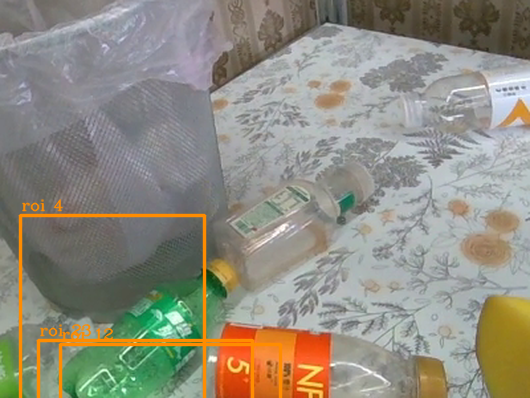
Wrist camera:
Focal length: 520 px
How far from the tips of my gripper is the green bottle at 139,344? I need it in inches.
The green bottle at 139,344 is 12.5 inches away.

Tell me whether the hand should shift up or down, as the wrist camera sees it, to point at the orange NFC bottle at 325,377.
Looks like down.

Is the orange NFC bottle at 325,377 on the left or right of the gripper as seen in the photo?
Right, as far as I can tell.

